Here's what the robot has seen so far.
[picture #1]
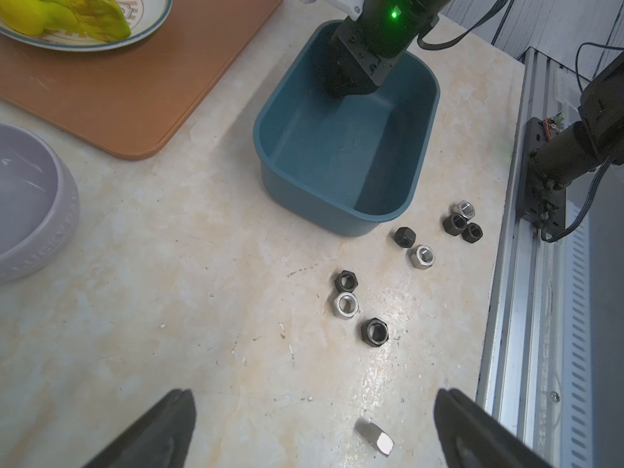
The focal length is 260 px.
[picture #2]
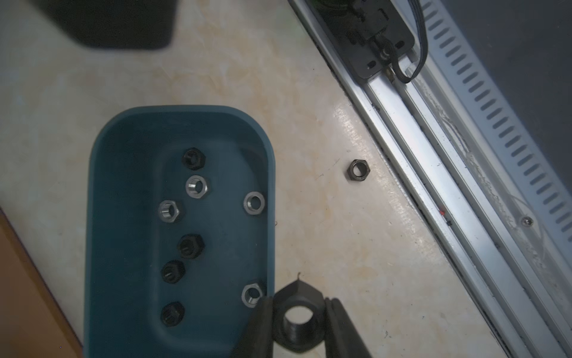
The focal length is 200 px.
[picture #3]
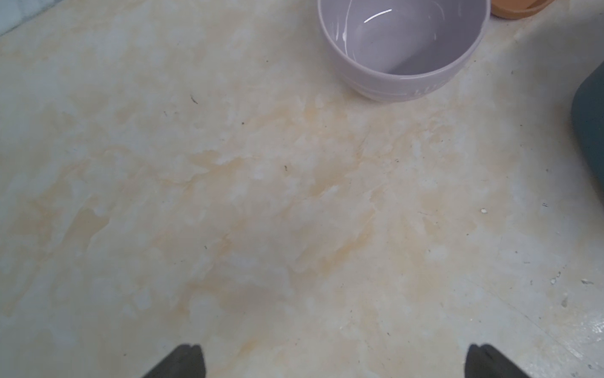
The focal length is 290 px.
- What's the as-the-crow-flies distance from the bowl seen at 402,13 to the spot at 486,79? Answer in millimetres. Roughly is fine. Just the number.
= 87
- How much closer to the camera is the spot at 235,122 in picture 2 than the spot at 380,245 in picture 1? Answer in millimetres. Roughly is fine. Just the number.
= 123
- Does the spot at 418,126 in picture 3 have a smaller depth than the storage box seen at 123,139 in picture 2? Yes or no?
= no
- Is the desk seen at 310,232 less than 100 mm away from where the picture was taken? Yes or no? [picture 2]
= no
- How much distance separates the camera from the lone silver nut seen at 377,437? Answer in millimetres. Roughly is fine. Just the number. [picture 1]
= 220
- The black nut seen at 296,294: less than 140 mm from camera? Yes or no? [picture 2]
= yes
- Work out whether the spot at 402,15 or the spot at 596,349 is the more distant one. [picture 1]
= spot at 596,349
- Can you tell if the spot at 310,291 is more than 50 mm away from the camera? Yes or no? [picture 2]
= yes
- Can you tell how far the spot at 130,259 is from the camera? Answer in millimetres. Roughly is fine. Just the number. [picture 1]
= 231
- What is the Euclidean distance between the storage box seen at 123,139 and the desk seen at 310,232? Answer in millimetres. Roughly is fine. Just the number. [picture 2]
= 202
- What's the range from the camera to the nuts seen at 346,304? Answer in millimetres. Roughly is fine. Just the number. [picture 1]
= 262
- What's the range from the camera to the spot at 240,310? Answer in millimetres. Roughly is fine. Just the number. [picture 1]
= 237
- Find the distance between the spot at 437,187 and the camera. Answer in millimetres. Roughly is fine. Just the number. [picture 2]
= 216
